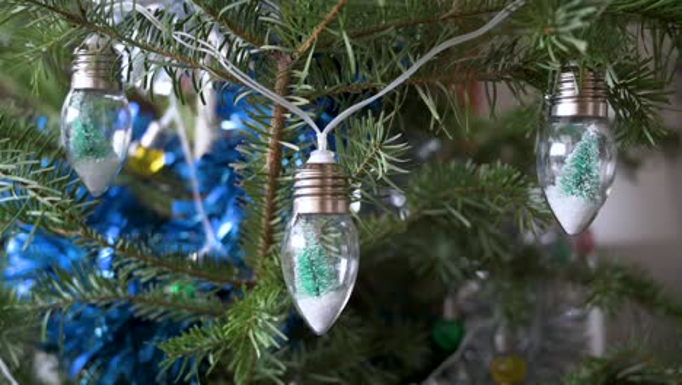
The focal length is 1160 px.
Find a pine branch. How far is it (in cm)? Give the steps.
Location: (273, 161)
Endpoints: (255, 274), (284, 59)
Span in pixels = sqrt((284 - 255)^2 + (274 - 59)^2) = 217 px
True span: about 10.1 cm
Depth = focal length * true span / span in pixels = 1160 * 10.1 / 217 = 54.0 cm
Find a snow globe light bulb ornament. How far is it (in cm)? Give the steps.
Location: (321, 242)
Endpoints: (319, 334), (321, 150)
Span in pixels = sqrt((321 - 319)^2 + (334 - 150)^2) = 184 px
True span: about 7.9 cm
Depth = focal length * true span / span in pixels = 1160 * 7.9 / 184 = 49.8 cm
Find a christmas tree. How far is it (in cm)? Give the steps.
Location: (582, 169)
Endpoints: (577, 196), (589, 131)
Span in pixels = sqrt((589 - 577)^2 + (196 - 131)^2) = 66 px
True span: about 2.9 cm
Depth = focal length * true span / span in pixels = 1160 * 2.9 / 66 = 51.0 cm
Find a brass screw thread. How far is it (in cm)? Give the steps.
Location: (579, 95)
Endpoints: (550, 98), (605, 94)
Span in pixels = sqrt((605 - 550)^2 + (98 - 94)^2) = 55 px
True span: about 2.5 cm
Depth = focal length * true span / span in pixels = 1160 * 2.5 / 55 = 52.7 cm
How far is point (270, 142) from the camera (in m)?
0.54
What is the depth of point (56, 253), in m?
0.67
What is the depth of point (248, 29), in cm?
51.3
